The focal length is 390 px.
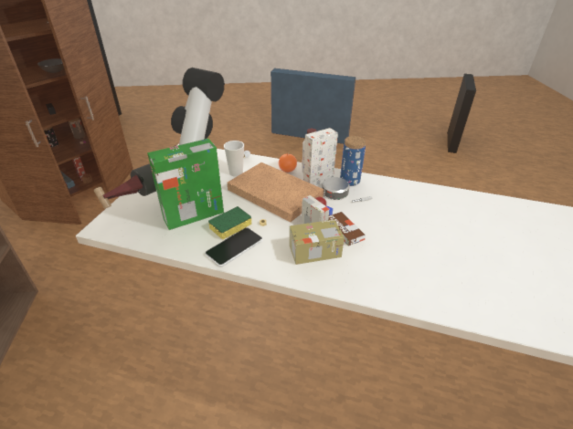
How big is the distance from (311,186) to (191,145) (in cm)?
38.8

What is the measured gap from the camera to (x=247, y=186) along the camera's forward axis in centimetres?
120.4

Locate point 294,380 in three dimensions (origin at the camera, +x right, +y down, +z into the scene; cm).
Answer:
(3.1, 63.3, 147.9)

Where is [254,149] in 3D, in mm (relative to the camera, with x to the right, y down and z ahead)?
(-240, -490, 2904)

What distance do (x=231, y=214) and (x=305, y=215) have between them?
0.209m

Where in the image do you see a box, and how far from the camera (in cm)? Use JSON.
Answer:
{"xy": [313, 211], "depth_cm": 104.5}

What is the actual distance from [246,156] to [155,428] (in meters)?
0.999

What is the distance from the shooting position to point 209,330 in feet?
5.408

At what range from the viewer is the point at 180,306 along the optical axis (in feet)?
5.739

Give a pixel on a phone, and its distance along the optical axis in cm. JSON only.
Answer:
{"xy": [233, 246], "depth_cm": 102.2}

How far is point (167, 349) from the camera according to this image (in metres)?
1.578

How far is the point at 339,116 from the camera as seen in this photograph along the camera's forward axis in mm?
2854

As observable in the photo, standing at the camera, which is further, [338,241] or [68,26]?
[68,26]

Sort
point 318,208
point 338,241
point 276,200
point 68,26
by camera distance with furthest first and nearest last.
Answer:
point 68,26 > point 276,200 > point 318,208 > point 338,241

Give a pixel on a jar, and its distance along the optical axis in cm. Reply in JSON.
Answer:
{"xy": [353, 160], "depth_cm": 120.0}

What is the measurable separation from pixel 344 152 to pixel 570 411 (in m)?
1.248

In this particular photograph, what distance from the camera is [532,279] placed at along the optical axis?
951 millimetres

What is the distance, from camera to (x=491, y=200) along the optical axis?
1212 millimetres

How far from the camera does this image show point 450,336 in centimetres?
163.9

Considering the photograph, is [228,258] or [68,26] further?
[68,26]
